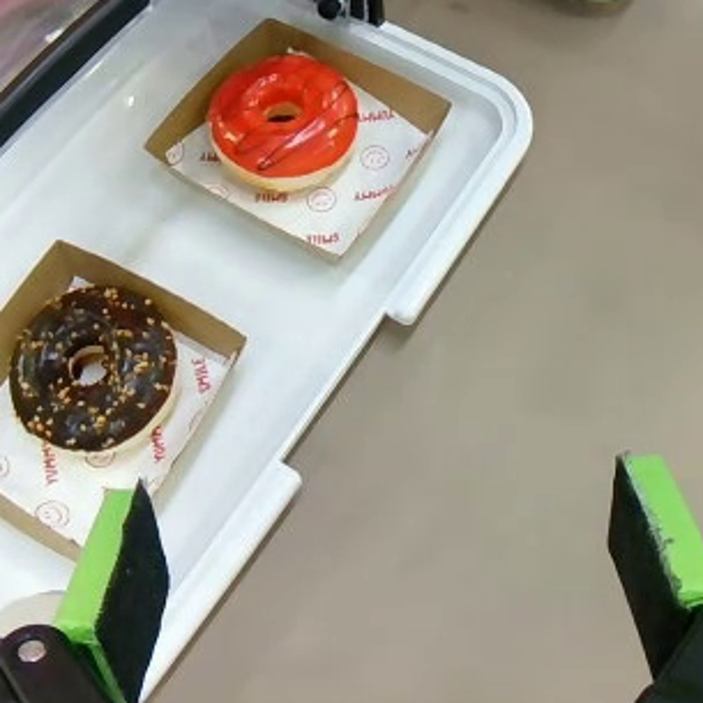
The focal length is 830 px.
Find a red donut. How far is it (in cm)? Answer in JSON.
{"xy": [284, 116], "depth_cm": 50.3}
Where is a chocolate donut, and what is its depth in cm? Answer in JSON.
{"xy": [104, 330], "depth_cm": 41.9}
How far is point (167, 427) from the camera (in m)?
0.414
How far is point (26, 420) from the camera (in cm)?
40.1
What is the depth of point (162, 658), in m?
0.354
